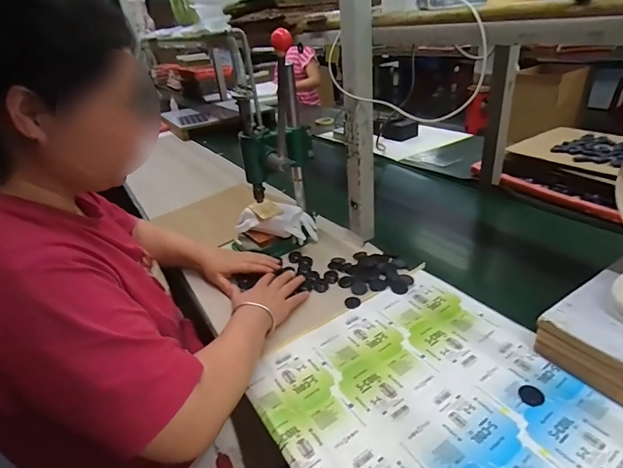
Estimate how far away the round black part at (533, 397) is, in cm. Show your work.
Edges: (518, 395), (544, 395)
True span ≈ 3.3 cm
Apparent span = 544 - 518 = 26 px
Focal length ≈ 390 px
Depth = focal length × true span / apparent span = 390 × 3.3 / 26 = 49.5 cm
